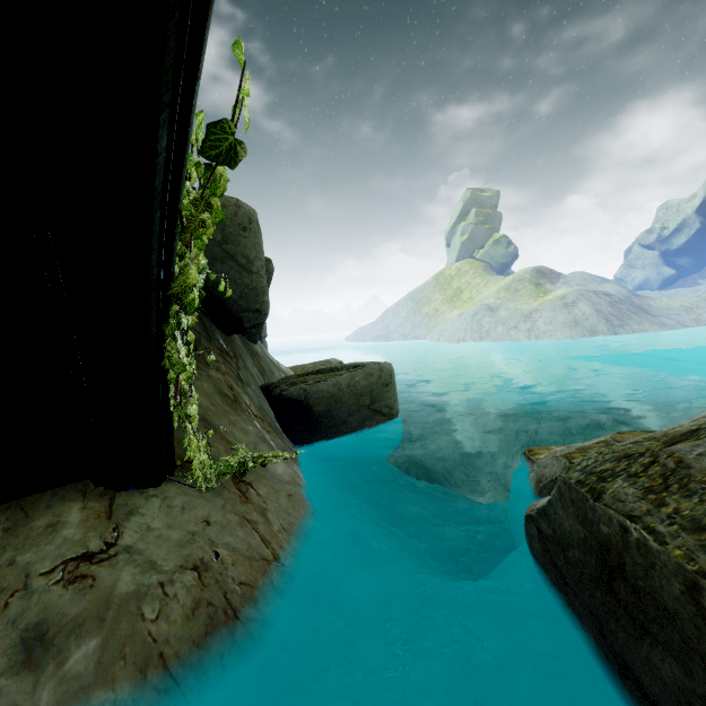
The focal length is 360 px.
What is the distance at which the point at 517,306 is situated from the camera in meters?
37.7

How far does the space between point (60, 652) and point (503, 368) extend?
33.4 meters

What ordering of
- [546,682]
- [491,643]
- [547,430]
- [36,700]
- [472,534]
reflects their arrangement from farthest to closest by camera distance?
[547,430] → [472,534] → [491,643] → [546,682] → [36,700]

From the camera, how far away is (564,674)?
2935 millimetres

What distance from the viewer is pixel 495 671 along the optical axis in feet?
9.87

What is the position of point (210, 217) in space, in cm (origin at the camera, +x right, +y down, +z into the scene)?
(-98, -93, 249)

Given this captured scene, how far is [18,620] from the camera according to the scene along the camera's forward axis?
2.79 metres

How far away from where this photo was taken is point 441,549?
263 inches

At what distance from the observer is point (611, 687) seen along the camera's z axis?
101 inches

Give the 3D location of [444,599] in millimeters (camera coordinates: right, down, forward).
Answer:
(969, 2615, 3836)

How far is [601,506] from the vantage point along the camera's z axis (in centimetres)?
240

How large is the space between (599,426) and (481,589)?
23.3 m

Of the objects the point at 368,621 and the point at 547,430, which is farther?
the point at 547,430

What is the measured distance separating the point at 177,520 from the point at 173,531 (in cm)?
14

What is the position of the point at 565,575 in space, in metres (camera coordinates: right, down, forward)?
(1.75, 1.84, 2.99)

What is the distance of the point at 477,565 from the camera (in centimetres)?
633

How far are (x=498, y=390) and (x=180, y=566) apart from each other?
95.1 feet

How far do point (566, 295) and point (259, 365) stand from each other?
35.2 meters

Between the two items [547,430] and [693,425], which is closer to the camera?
[693,425]

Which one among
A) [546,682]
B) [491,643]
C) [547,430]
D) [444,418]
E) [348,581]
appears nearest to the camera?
[546,682]

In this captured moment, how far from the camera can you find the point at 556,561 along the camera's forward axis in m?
3.13

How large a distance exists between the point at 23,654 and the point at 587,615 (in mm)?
4192

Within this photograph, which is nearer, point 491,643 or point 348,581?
point 491,643
